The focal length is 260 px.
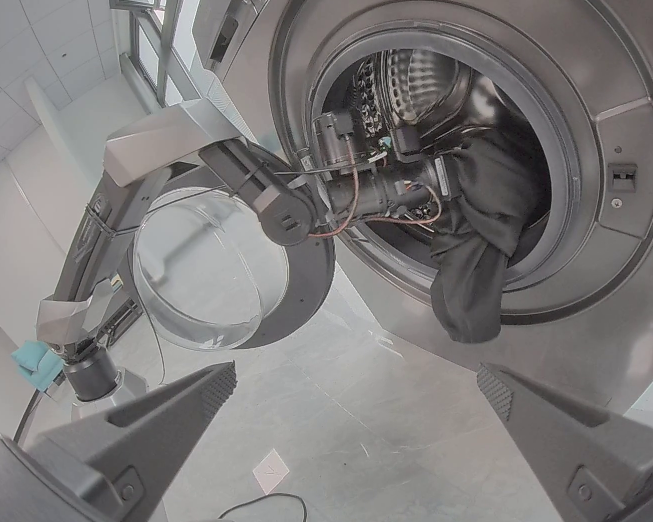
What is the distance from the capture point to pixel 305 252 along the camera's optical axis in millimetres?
451

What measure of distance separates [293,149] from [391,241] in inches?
8.40

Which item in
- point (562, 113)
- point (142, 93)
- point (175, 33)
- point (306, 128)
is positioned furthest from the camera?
point (142, 93)

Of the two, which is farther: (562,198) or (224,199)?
(224,199)

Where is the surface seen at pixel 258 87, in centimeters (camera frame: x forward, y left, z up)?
(31.4, 10.1, 24.1)

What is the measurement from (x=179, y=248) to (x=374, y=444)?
0.486 meters

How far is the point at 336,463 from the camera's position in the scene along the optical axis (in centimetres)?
41.1

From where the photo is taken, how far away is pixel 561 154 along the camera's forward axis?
128 mm

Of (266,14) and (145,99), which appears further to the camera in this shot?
(145,99)

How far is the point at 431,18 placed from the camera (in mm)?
126

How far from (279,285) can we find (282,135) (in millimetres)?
255

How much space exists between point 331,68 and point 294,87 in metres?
0.086

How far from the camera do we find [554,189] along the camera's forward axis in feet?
0.490

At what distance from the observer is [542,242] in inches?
7.48

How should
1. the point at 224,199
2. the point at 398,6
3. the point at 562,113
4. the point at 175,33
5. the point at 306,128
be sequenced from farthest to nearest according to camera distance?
the point at 175,33, the point at 224,199, the point at 306,128, the point at 398,6, the point at 562,113

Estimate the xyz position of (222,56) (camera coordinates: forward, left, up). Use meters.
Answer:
(0.309, 0.166, 0.303)

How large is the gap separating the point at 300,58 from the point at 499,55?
21.5 cm

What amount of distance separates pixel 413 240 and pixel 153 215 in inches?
17.06

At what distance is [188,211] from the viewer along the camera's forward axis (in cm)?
39.3

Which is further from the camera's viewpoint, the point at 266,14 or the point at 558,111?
the point at 266,14

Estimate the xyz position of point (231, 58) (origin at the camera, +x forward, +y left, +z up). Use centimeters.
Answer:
(30.0, 14.5, 28.9)

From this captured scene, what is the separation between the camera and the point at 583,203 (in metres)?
0.138

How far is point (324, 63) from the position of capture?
8.60 inches
